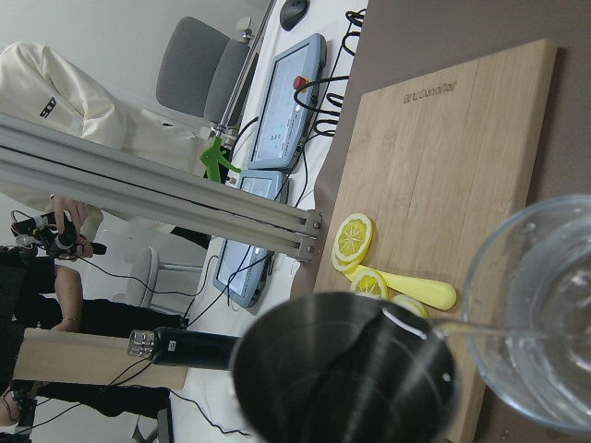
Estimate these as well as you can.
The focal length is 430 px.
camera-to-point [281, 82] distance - 1016 mm.
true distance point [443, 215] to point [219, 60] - 1999 mm.
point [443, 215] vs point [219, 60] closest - Point [443, 215].
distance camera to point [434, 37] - 482 mm.
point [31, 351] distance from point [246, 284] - 526 mm.
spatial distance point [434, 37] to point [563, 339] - 433 mm.
